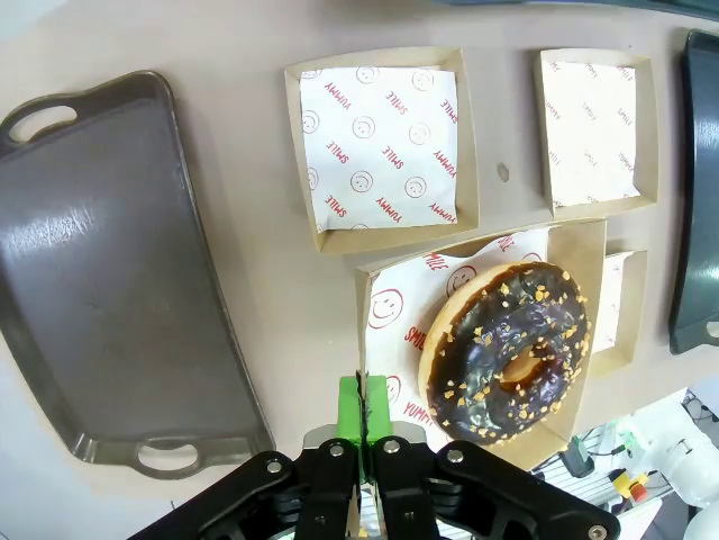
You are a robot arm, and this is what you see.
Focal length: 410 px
What's the depth to the donut seen at column 506, row 352? A rough figure will do. Spell it out.
Fifteen centimetres.
What's the depth to the spot at column 347, row 426? A rough figure will do. Spell it out.
Twelve centimetres.
What's the depth to the spot at column 298, row 378? A rough figure will do. Spell it out.
Thirty-nine centimetres.
What's the depth to the spot at column 453, row 83? A rough figure will do. Spell it out.
Twenty-nine centimetres.
What's the depth to the spot at column 80, row 221? A rough figure will do. Spell it out.
Thirty-one centimetres.
What's the depth to the spot at column 651, row 191? A rough figure will do. Spell it out.
Thirty-three centimetres.
Taking depth into account, what's the distance between the spot at column 453, row 83 and the donut seen at column 506, row 352? A rough figure will do. Spell it out.
Twenty-three centimetres.
